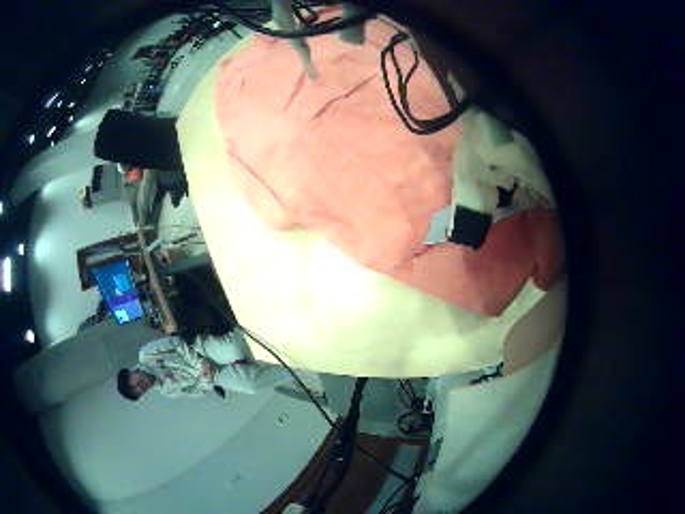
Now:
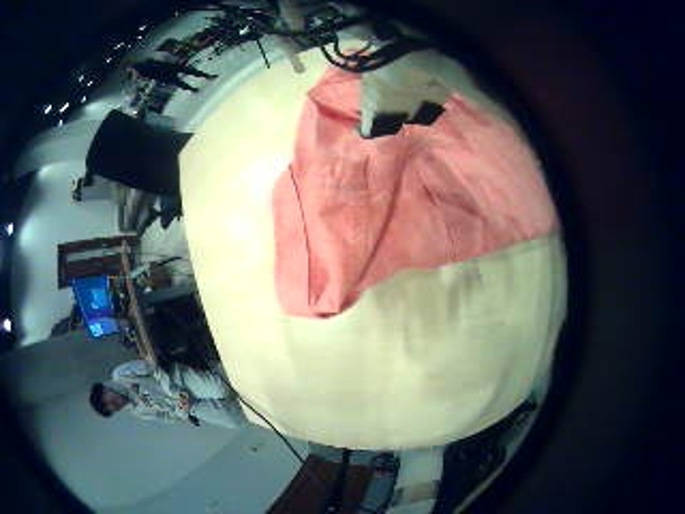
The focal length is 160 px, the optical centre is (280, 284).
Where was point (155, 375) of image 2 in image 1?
[178, 349]
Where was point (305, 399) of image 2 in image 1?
[300, 299]
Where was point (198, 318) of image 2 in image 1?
[219, 293]
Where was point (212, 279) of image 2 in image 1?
[209, 202]
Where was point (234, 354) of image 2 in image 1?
[232, 271]
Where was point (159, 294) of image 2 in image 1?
[177, 265]
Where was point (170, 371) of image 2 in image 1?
[191, 341]
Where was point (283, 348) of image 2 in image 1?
[269, 236]
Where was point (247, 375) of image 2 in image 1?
[245, 293]
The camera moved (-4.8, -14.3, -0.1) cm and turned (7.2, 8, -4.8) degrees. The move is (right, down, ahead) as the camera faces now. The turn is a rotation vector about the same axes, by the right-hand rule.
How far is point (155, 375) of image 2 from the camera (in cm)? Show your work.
In image 1: (178, 349)
Lens distortion: too large to triangulate
Depth by eye ≈ 85.9 cm
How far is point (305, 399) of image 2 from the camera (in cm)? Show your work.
In image 1: (300, 299)
Lens distortion: too large to triangulate
Depth by eye ≈ 23.4 cm
